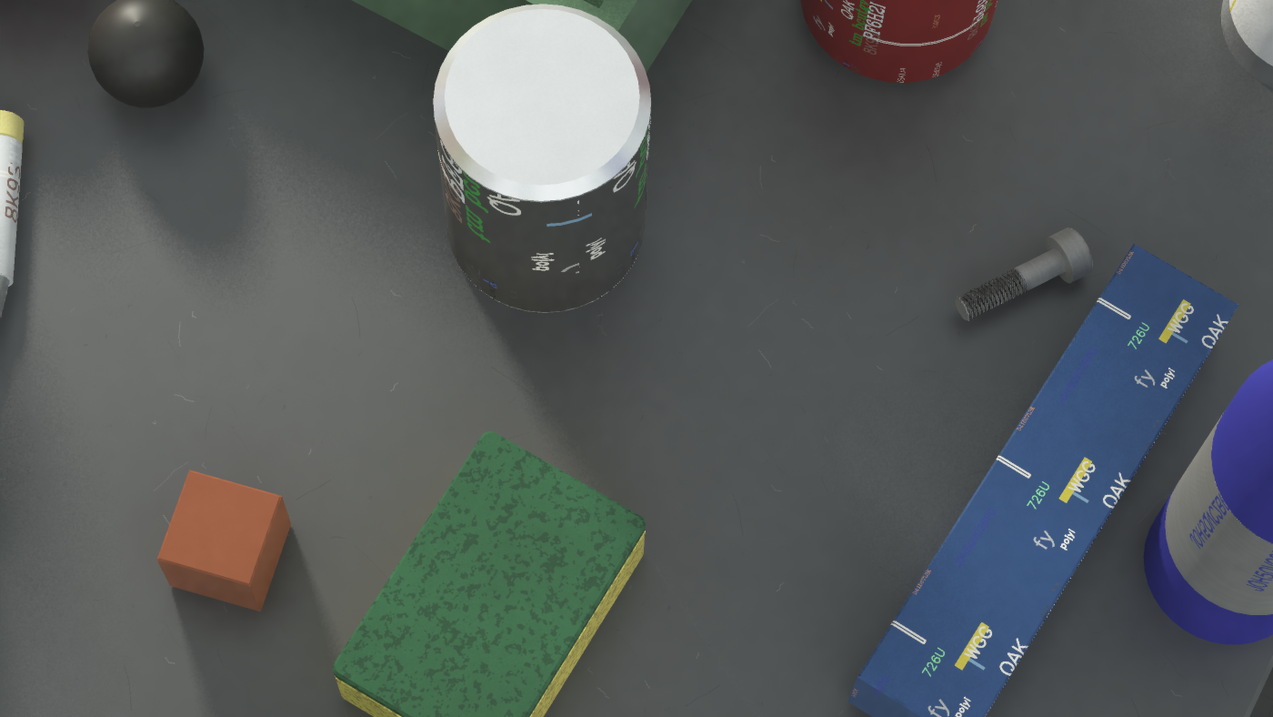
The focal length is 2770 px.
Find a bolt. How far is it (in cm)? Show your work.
Pixel: (1031, 274)
Edges: (958, 310), (1086, 246)
Size in pixels = sqrt((1086 - 958)**2 + (310 - 246)**2) = 143 px
Real size ~ 5.3 cm
Distance from the camera = focal length * real size / size in pixels = 2770 * 5.3 / 143 = 102.7 cm
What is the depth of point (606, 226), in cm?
96.7
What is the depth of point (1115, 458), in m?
0.973
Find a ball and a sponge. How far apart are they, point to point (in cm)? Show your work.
Ball: at (145, 51), depth ~ 101.8 cm
Sponge: at (493, 593), depth ~ 95.2 cm
Offset in the image plane ~ 23.4 cm
Depth offset = 101.8 - 95.2 = 6.6 cm
Distance = sqrt(offset in the image plane**2 + depth offset**2) = sqrt(23.4**2 + 6.6**2) = 24.3 cm
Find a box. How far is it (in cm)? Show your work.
Pixel: (1046, 496)
Edges: (990, 469), (1095, 536)
Size in pixels = sqrt((1095 - 990)**2 + (536 - 469)**2) = 125 px
Real size ~ 4.3 cm
Distance from the camera = focal length * real size / size in pixels = 2770 * 4.3 / 125 = 95.3 cm
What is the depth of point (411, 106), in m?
1.057
